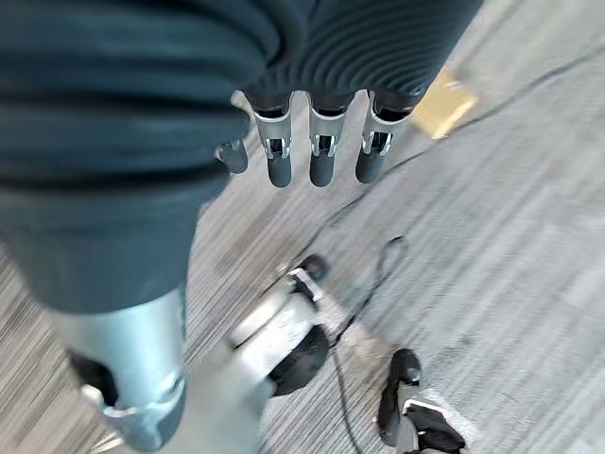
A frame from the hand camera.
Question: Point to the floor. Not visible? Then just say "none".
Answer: x=492, y=237

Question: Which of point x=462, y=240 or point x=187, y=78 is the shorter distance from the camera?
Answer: point x=187, y=78

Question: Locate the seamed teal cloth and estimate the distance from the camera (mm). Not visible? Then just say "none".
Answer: none

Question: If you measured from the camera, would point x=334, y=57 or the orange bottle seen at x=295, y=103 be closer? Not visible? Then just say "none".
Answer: none

